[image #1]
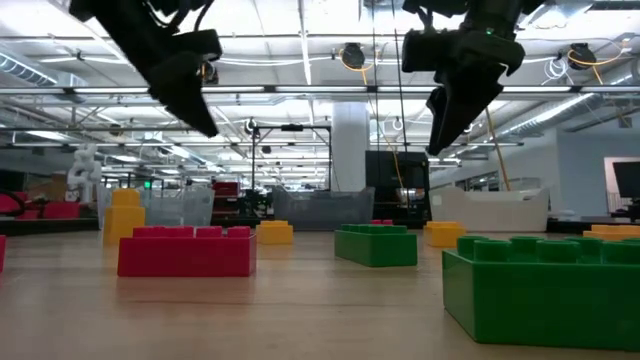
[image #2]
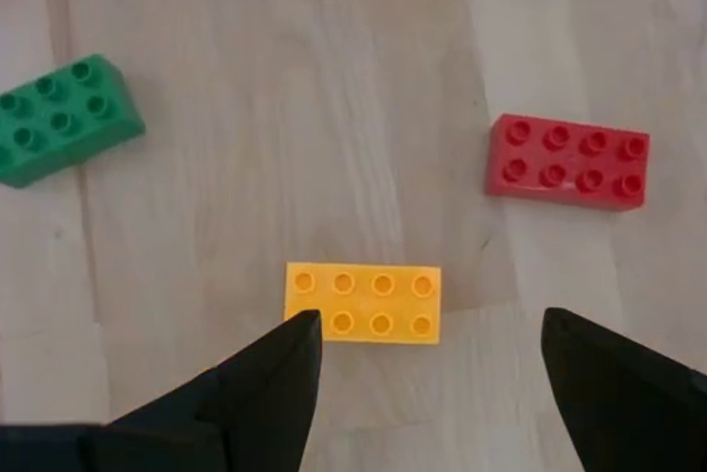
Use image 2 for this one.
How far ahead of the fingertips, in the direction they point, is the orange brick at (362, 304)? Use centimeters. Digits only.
7.5
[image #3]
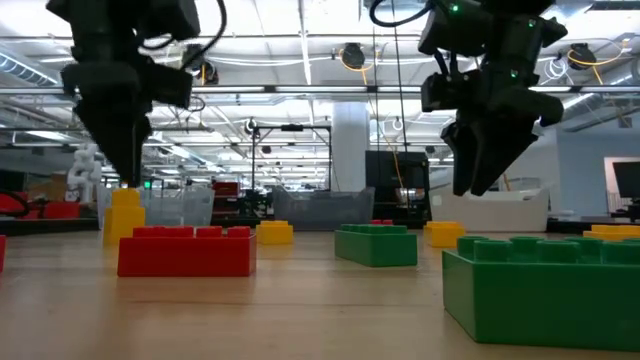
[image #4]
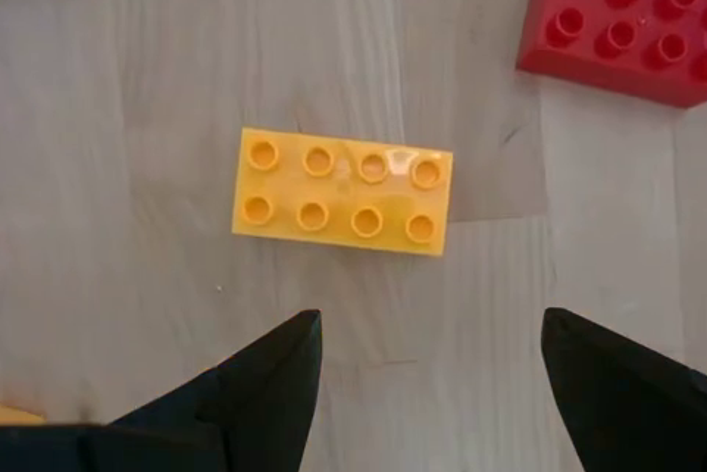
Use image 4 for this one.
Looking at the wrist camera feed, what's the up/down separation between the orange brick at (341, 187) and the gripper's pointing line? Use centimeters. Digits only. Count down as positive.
-2.4
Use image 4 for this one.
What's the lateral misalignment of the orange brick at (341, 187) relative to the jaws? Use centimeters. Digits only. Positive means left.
2.2
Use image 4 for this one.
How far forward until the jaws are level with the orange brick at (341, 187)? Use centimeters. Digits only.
3.9
